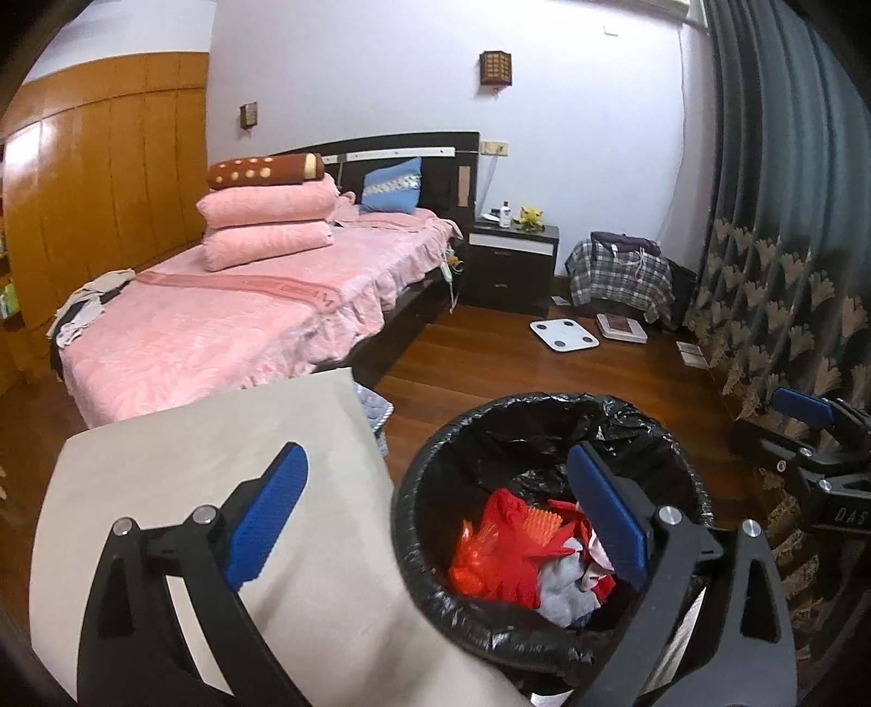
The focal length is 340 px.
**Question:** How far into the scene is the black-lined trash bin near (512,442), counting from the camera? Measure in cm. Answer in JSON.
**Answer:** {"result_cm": 43.0}

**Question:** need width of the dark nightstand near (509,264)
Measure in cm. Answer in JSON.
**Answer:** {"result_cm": 48.2}

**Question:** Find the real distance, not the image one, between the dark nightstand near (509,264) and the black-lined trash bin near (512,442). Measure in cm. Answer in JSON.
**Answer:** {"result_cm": 146.3}

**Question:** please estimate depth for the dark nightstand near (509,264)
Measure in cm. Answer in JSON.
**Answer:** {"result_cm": 172.5}

